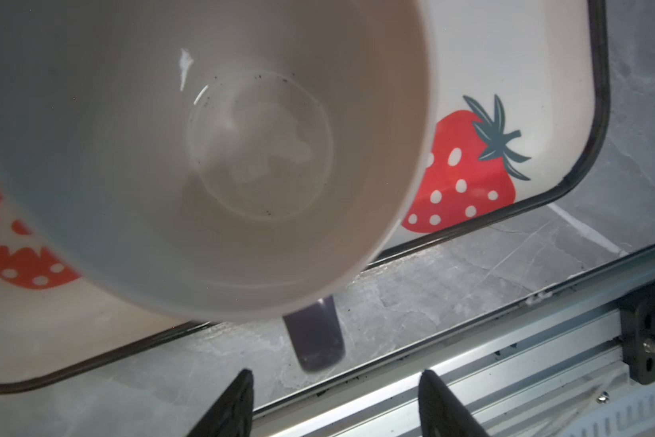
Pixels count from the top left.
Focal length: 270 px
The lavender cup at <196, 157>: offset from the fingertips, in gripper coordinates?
6.1 centimeters to the left, 6.3 centimeters up, 6.0 centimeters forward.

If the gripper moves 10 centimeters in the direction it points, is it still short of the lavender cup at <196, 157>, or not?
No.

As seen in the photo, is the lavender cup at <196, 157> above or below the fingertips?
Above.

